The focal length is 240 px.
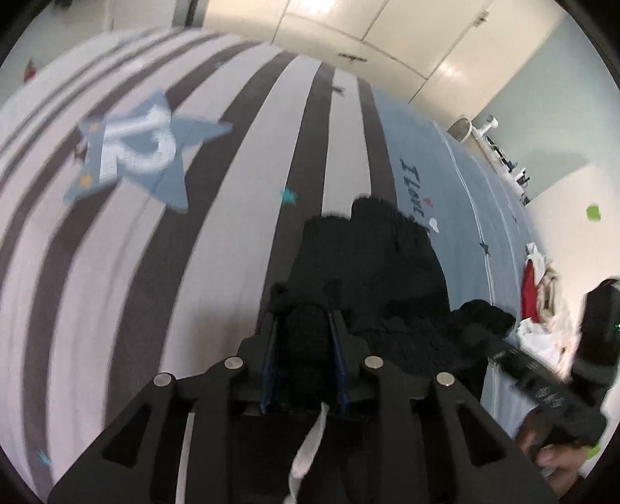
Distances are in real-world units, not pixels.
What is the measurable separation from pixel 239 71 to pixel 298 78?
11.2cm

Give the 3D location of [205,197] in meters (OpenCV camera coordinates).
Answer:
(-0.088, -0.047, 0.189)

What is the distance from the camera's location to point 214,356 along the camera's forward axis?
5.55 inches

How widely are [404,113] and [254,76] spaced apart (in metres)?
0.368

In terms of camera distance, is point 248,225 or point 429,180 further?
point 429,180

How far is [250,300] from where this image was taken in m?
0.168

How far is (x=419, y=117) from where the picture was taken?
1.684 ft

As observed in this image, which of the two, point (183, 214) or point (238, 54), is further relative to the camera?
point (238, 54)

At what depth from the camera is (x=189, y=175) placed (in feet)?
0.630

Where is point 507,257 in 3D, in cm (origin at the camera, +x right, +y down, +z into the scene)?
(43.4, 0.9, 39.7)

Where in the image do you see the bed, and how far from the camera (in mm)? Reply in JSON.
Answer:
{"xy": [116, 271], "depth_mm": 135}

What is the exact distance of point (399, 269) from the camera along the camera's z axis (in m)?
0.196

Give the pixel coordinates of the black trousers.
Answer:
[371, 271]

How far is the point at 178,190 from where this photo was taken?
18.1 centimetres

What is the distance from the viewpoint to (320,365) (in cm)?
9.3

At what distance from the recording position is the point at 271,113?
0.275m

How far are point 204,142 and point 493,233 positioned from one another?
54.2 centimetres

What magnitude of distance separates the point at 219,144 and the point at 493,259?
479mm

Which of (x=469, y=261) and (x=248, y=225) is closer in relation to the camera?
(x=248, y=225)
